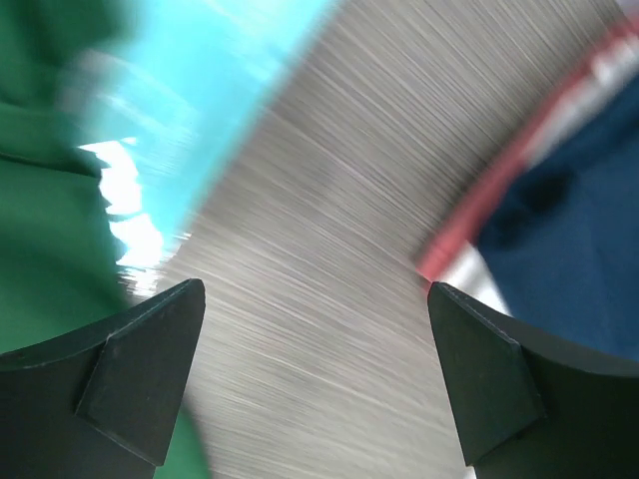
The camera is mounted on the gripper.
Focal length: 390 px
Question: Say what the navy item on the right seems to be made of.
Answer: It seems to be made of fabric.

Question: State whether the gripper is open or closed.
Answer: It is open.

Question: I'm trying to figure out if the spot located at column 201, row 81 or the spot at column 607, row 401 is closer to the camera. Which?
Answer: the spot at column 607, row 401

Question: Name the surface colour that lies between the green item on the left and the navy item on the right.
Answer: Grey.

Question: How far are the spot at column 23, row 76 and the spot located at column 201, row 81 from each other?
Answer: 0.073m

